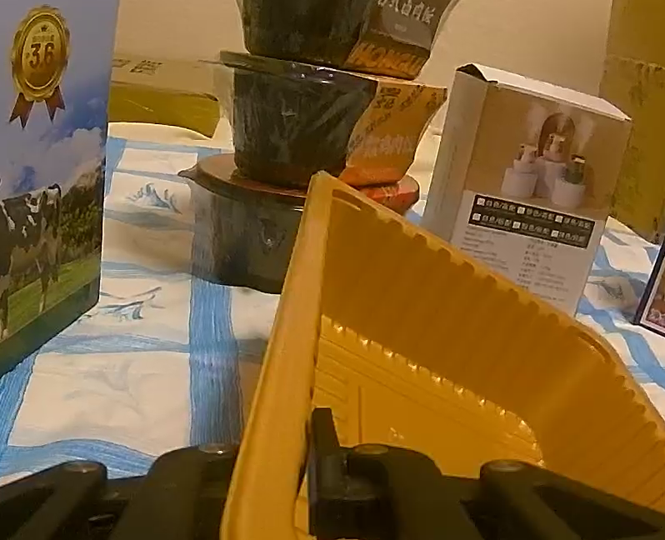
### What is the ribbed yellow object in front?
a plastic tray

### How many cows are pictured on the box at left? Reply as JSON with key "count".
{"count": 1}

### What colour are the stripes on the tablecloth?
blue

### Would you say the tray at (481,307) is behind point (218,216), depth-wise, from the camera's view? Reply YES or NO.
NO

